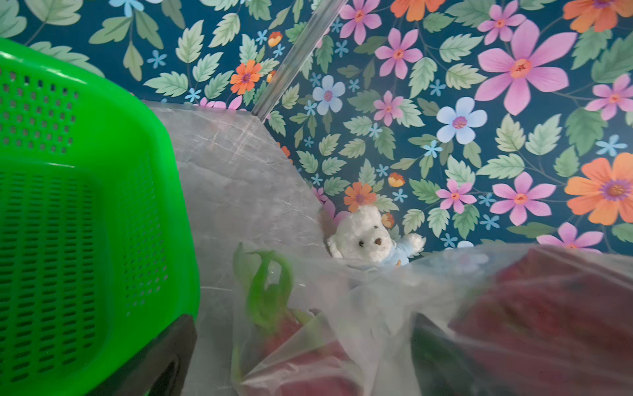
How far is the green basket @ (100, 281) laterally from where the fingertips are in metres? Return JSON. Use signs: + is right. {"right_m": -0.195}
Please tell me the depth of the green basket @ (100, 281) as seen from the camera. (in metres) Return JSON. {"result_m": 0.209}
